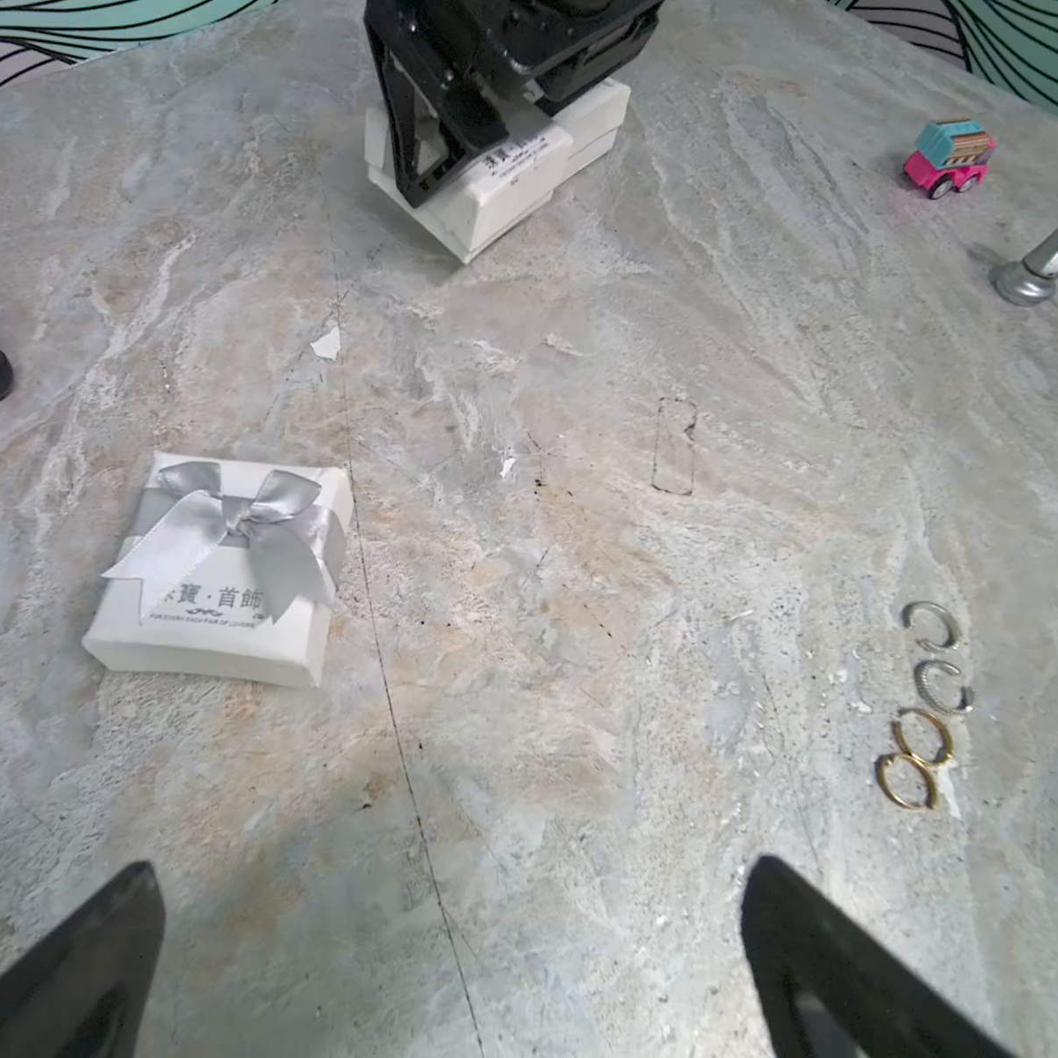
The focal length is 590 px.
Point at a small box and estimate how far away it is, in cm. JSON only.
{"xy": [208, 633], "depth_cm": 19.4}
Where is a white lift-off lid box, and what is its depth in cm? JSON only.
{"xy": [513, 178], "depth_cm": 29.1}
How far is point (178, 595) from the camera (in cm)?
19.9
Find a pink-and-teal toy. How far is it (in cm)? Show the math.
Pixel: (954, 145)
Opposite edges: (917, 140), (983, 176)
Size in pixels = √((983 - 917)² + (176 - 140)²) = 75 px
Physical size ≈ 5.0 cm
Depth = focal length · physical size / size in pixels = 590 · 5.0 / 75 = 39.3 cm
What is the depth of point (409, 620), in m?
0.239
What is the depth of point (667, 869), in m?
0.203
